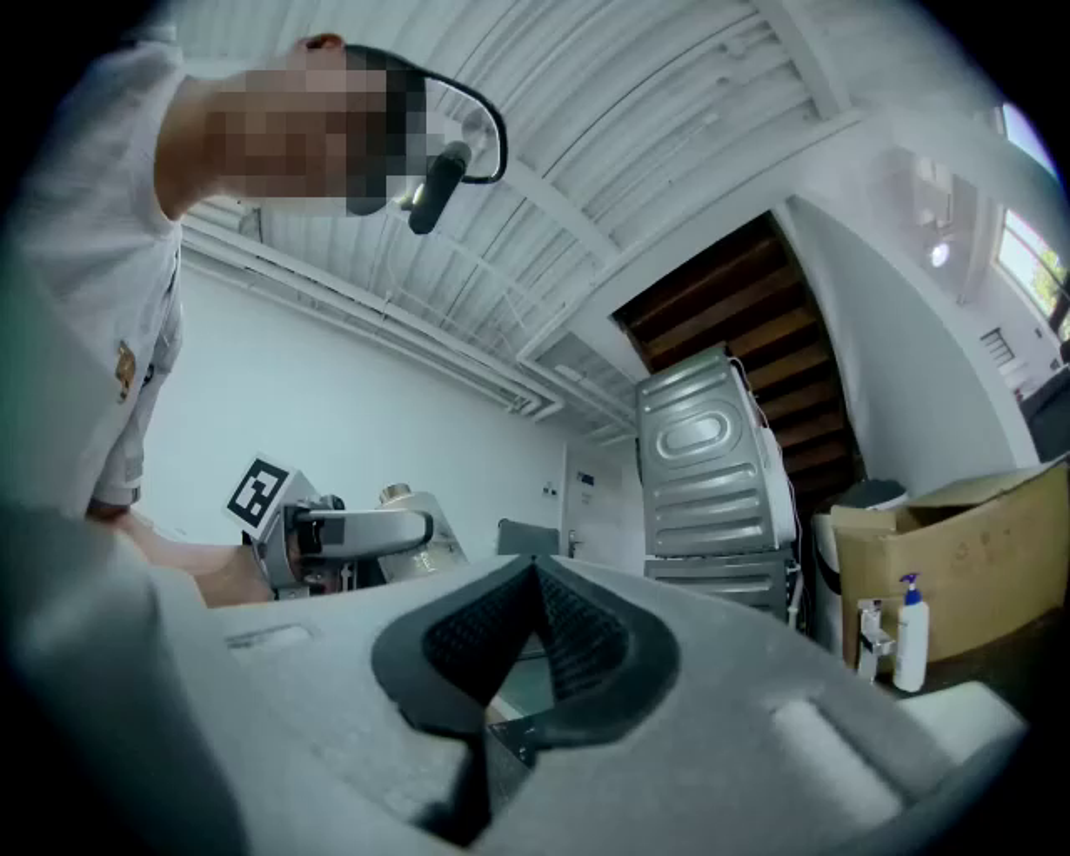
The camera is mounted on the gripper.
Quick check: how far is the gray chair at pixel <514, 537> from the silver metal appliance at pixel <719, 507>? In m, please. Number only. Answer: 1.587
